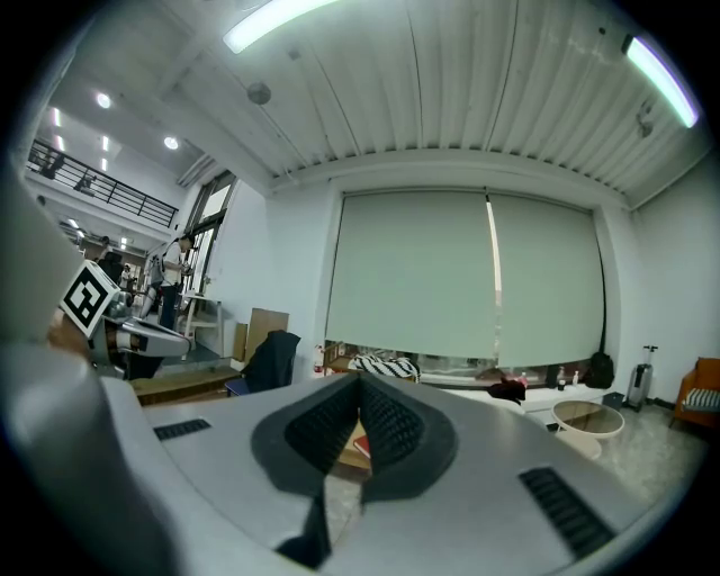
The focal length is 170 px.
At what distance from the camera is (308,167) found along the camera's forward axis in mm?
1916

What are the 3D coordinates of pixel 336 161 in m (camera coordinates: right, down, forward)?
(-0.326, -1.581, 1.792)

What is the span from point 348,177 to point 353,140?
43.6 cm

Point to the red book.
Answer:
[358,447]

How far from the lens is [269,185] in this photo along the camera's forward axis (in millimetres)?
2078

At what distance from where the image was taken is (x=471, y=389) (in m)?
1.382

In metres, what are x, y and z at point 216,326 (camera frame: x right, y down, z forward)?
(-1.960, 0.510, 1.810)

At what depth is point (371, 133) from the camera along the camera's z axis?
140.3 centimetres

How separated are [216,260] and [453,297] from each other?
3.584 meters

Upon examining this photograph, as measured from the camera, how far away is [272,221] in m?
2.068

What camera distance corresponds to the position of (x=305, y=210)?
1.919 m

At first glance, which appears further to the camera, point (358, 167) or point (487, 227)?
point (358, 167)

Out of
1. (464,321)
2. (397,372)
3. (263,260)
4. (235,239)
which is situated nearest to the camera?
(397,372)

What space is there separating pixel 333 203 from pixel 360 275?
3.021ft

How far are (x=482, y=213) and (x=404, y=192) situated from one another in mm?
905

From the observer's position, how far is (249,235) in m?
2.178

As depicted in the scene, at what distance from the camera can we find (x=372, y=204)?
74.43 inches

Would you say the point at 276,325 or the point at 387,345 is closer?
the point at 387,345
